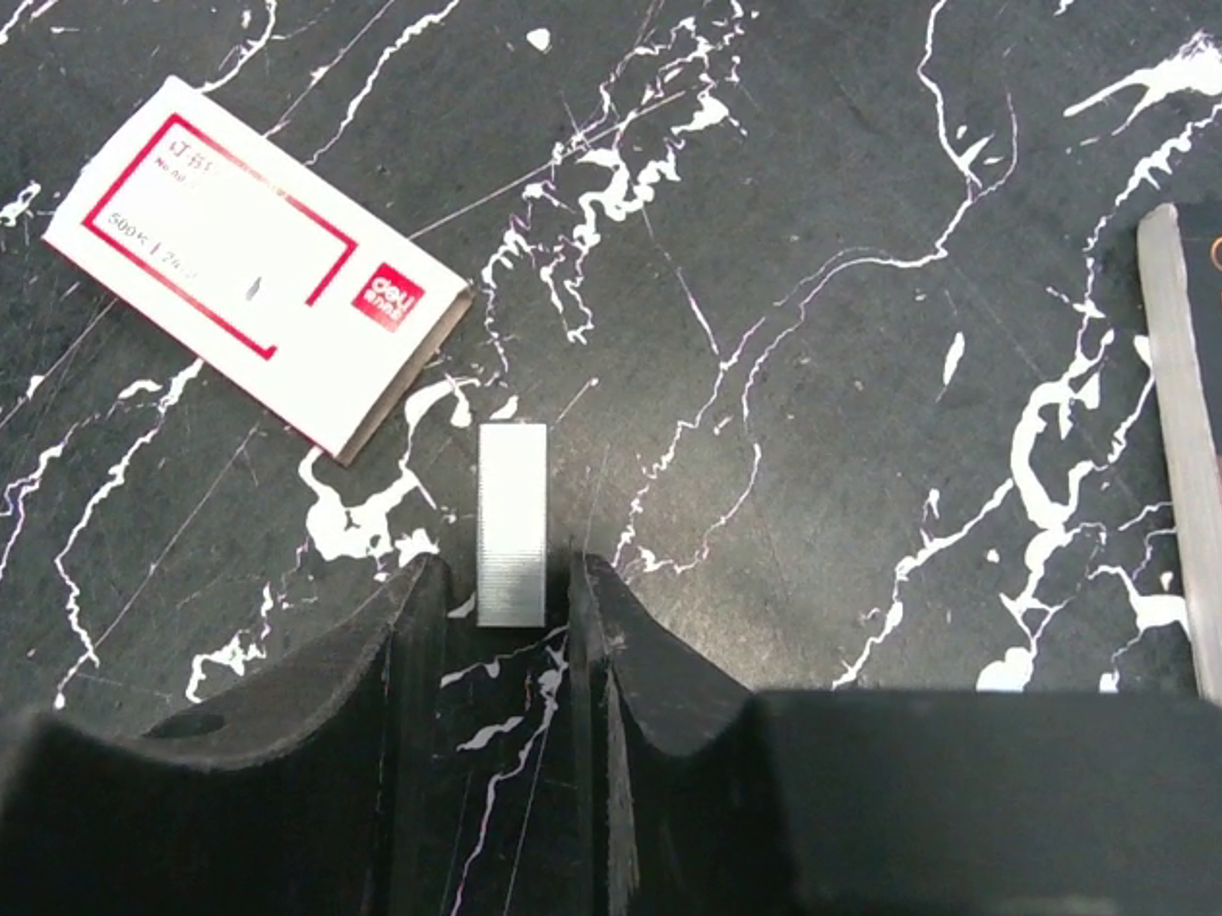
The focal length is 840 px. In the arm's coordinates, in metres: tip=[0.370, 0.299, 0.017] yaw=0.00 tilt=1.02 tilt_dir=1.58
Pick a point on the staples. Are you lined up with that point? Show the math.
Staples: at (512, 523)
Where the gripper would land if lowered vertically: (503, 572)
Gap right in the picture ≈ 0.002 m
Gap up in the picture ≈ 0.009 m
Picture right, in the arm's axes = (cos(yaw), sin(yaw)) = (cos(0.00), sin(0.00)) = (1.000, 0.000)
Picture up, in the arm's axes = (-sin(yaw), cos(yaw)) = (0.000, 1.000)
Move = gap right × picture right + gap up × picture up = 0.002 × (1.000, 0.000) + 0.009 × (0.000, 1.000) = (0.002, 0.009) m
Goal = tip + move = (0.370, 0.299) + (0.002, 0.009) = (0.372, 0.308) m
Distance to move = √(0.002² + 0.009²) = 0.009 m
Lined up (within 0.02 m)? 0.009 < 0.02, so yes
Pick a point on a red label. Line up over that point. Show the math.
Red label: at (258, 262)
Where the gripper would land if lowered vertically: (503, 572)
Gap right in the picture ≈ -0.043 m
Gap up in the picture ≈ 0.055 m
Picture right, in the arm's axes = (cos(yaw), sin(yaw)) = (cos(0.00), sin(0.00)) = (1.000, 0.000)
Picture up, in the arm's axes = (-sin(yaw), cos(yaw)) = (0.000, 1.000)
Move = gap right × picture right + gap up × picture up = -0.043 × (1.000, 0.000) + 0.055 × (0.000, 1.000) = (-0.043, 0.055) m
Goal = tip + move = (0.370, 0.299) + (-0.043, 0.055) = (0.327, 0.354) m
Distance to move = √((-0.043)² + 0.055²) = 0.070 m
Lined up before moving (within 0.02 m)? 0.070 ≥ 0.02, so no
